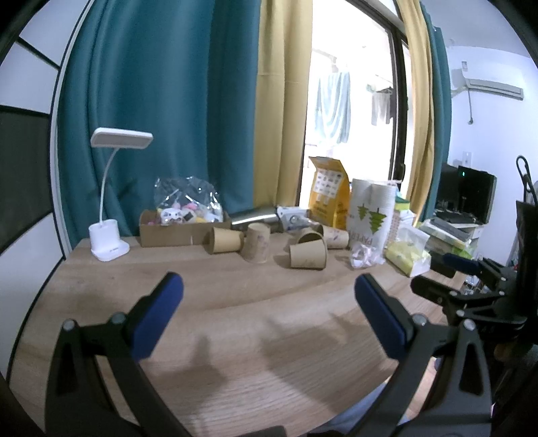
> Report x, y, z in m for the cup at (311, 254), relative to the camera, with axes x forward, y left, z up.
(0.465, -0.101, -0.083)
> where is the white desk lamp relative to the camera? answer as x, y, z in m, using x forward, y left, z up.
(0.418, 0.419, -0.069)
